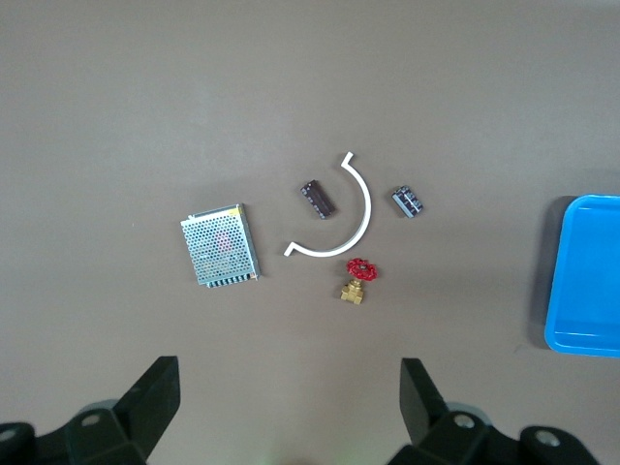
What's the camera's distance to the point at (411,330) in centimeters? Roughly is fine. Reply in plain English.
From the lens, the point at (411,330) is about 66 cm away.
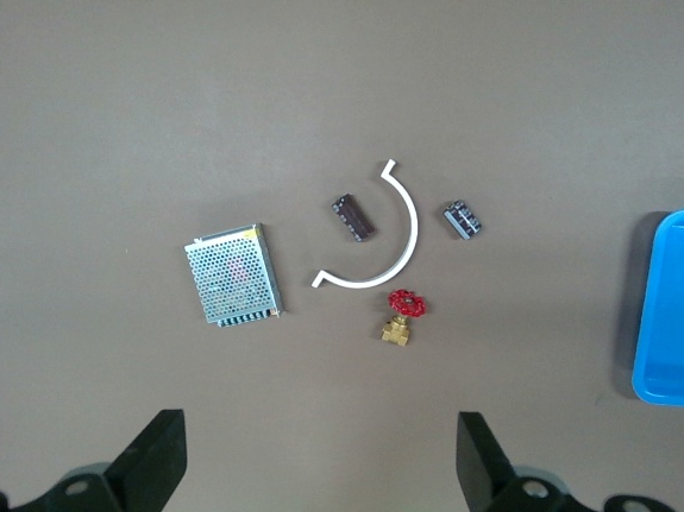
What's the camera's distance to the point at (614,359) in centimeters? Roughly is fine. Reply in plain English.
From the lens, the point at (614,359) is about 64 cm away.
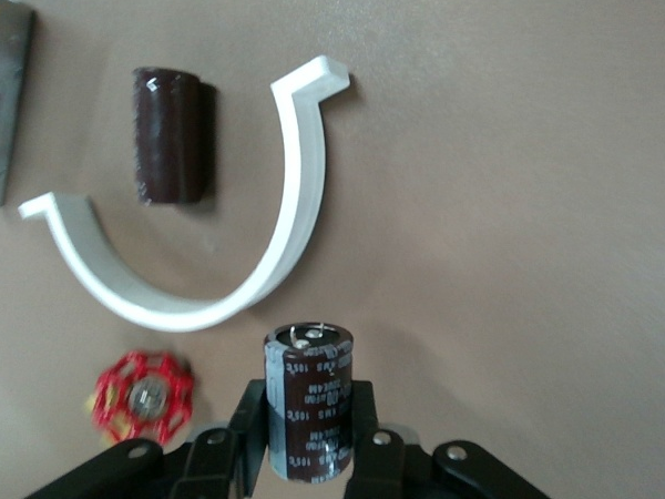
What's the camera's distance to the point at (648,297) in centimeters? Roughly is fine. Reply in plain English.
From the lens, the point at (648,297) is about 16 cm away.
